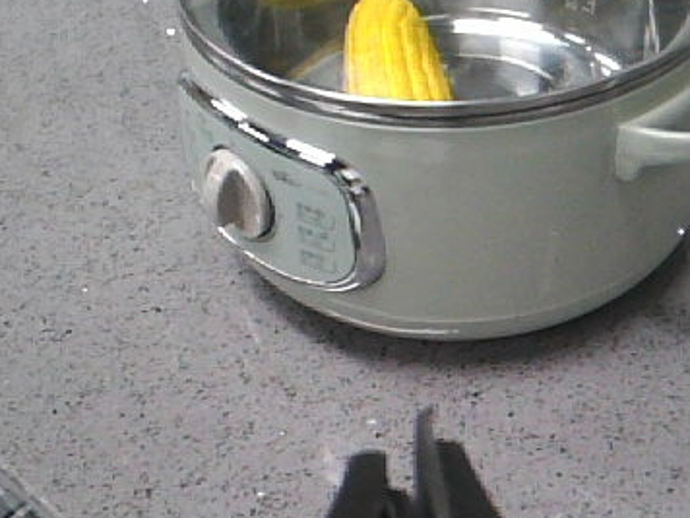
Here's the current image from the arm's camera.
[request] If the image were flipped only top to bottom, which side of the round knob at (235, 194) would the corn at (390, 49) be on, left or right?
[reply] right
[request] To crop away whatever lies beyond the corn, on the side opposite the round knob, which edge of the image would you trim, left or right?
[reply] right
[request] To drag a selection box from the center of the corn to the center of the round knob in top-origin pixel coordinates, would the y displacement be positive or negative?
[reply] positive
